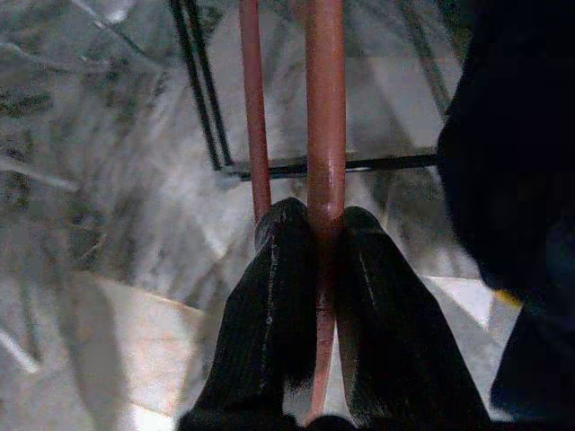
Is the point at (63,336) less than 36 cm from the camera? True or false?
False.
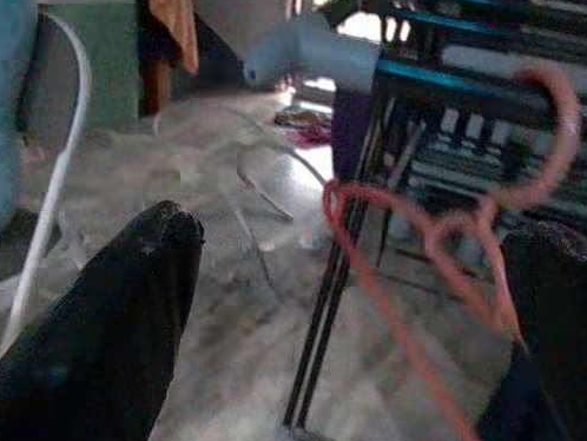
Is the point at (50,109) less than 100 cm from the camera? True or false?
True.
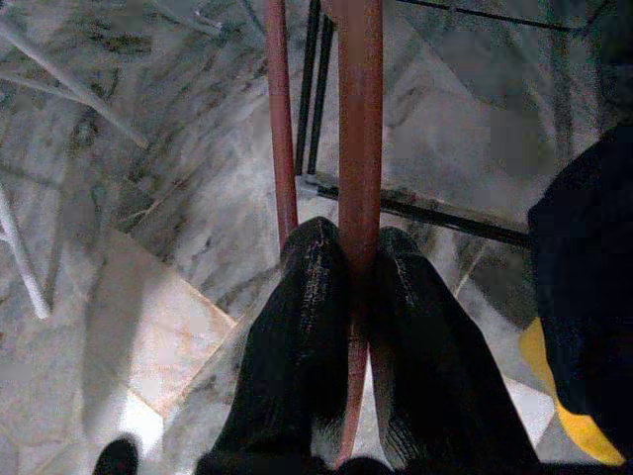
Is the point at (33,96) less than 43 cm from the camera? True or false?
False.
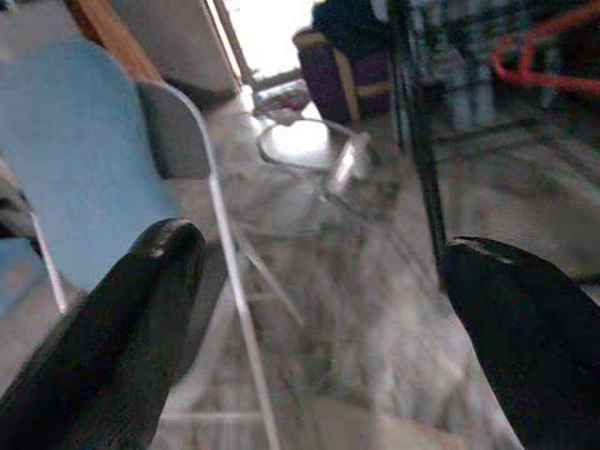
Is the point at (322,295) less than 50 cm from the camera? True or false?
False.
